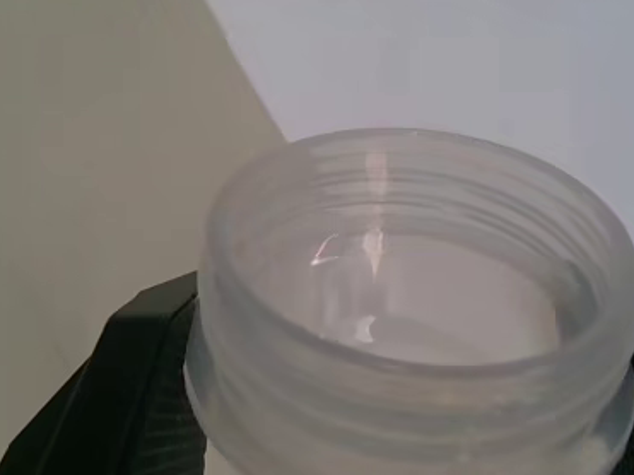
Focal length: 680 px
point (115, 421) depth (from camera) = 6 cm.
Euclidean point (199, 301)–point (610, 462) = 5 cm.
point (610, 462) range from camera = 8 cm.
